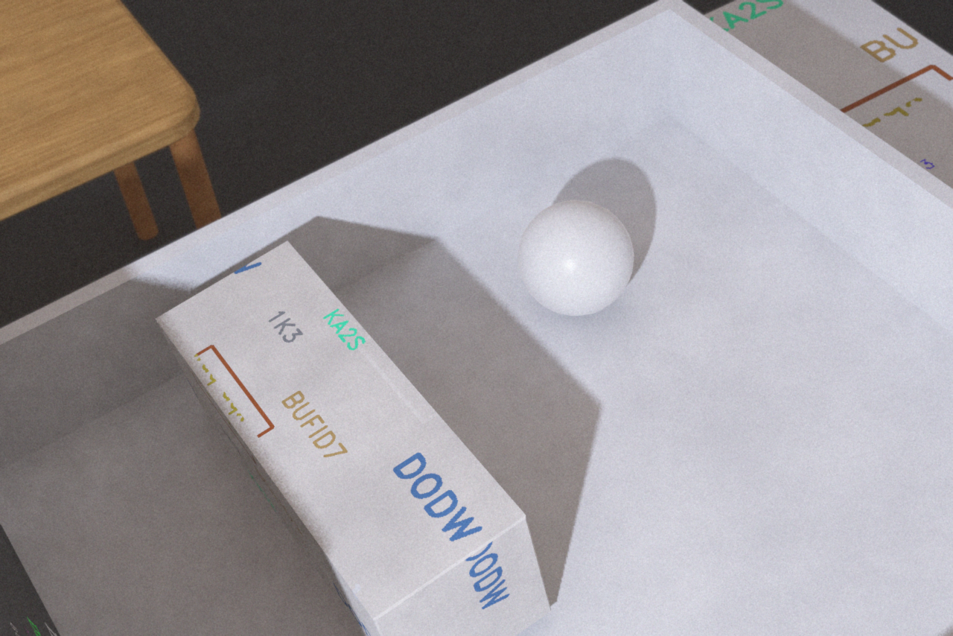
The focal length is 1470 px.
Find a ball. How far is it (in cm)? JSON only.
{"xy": [575, 258], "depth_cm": 69.3}
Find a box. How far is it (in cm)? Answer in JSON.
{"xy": [355, 458], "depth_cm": 58.9}
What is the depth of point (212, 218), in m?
1.517
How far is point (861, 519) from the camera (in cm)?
63.5
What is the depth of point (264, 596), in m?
0.640
